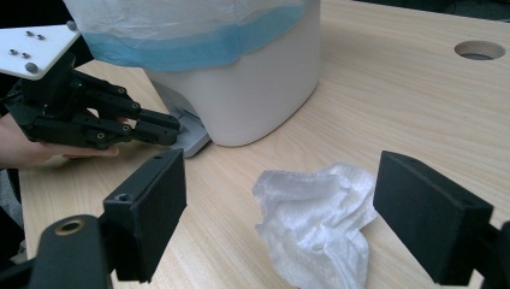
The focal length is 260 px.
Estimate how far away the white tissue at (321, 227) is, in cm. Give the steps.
Actual span ≈ 7.8 cm
Edges: (258, 232), (366, 224)
Span in pixels = √((366 - 258)² + (232 - 224)²) = 108 px
Depth = focal length × actual span / span in pixels = 260 × 7.8 / 108 = 18.8 cm
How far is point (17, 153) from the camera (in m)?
0.248
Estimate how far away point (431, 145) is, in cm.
23.5
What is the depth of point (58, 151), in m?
0.253
